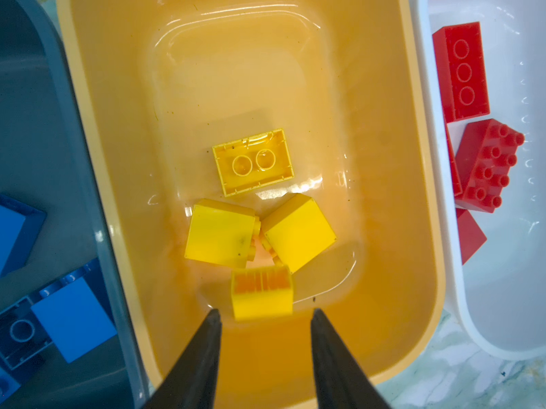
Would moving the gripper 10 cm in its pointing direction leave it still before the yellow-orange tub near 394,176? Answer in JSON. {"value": false}
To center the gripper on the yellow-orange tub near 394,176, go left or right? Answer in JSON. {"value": "right"}
